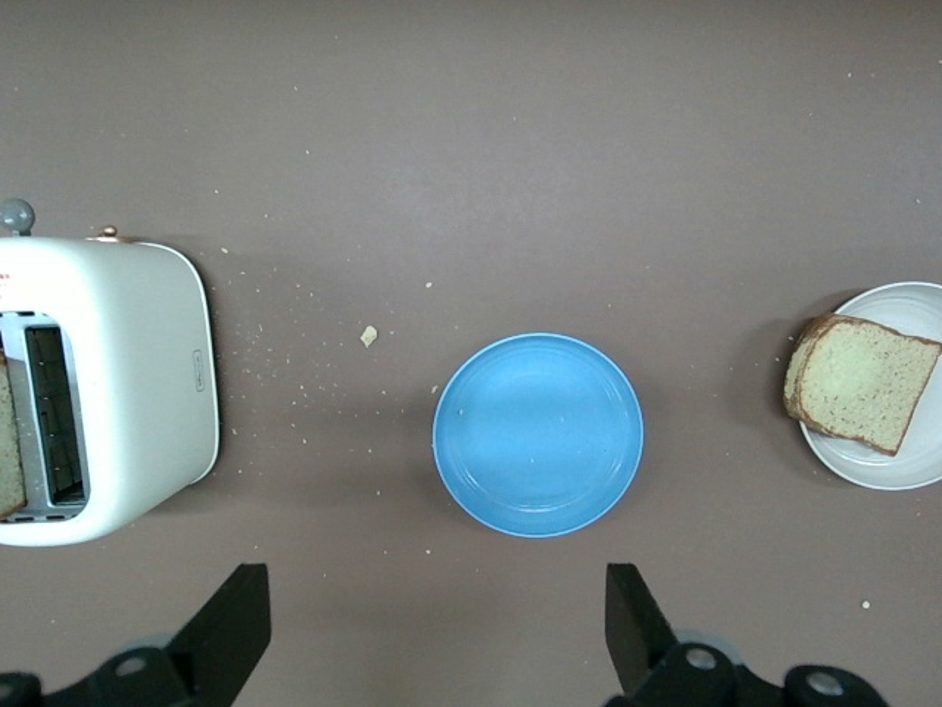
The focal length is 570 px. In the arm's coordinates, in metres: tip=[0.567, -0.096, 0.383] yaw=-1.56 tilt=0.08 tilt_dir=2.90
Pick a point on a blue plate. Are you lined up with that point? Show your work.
Blue plate: pixel (537, 433)
Where the gripper would land: (472, 361)
Offset right in the image ≈ 0.061 m
Offset up in the image ≈ -0.075 m
Image right, in the arm's axes = (cos(yaw), sin(yaw)) = (cos(-1.56), sin(-1.56)) = (0.011, -1.000)
Image up, in the arm's axes = (-sin(yaw), cos(yaw)) = (1.000, 0.011)
Move = offset right · image right + offset up · image up = 0.061 · (0.011, -1.000) + (-0.075) · (1.000, 0.011) = (-0.074, -0.062) m
Target = tip + move = (0.567, -0.096) + (-0.074, -0.062) = (0.493, -0.158) m
Length of the move = √((-0.074)² + (-0.062)²) = 0.097 m
Lined up (within 0.02 m)? 0.097 ≥ 0.02, so no
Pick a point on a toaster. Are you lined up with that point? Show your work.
Toaster: pixel (106, 338)
Where the gripper would land: (472, 361)
Offset right in the image ≈ -0.252 m
Offset up in the image ≈ 0.044 m
Image right, in the arm's axes = (cos(yaw), sin(yaw)) = (cos(-1.56), sin(-1.56)) = (0.011, -1.000)
Image up, in the arm's axes = (-sin(yaw), cos(yaw)) = (1.000, 0.011)
Move = offset right · image right + offset up · image up = -0.252 · (0.011, -1.000) + 0.044 · (1.000, 0.011) = (0.041, 0.252) m
Target = tip + move = (0.567, -0.096) + (0.041, 0.252) = (0.608, 0.156) m
Length of the move = √(0.041² + 0.252²) = 0.255 m
Lined up (within 0.02 m)? 0.255 ≥ 0.02, so no
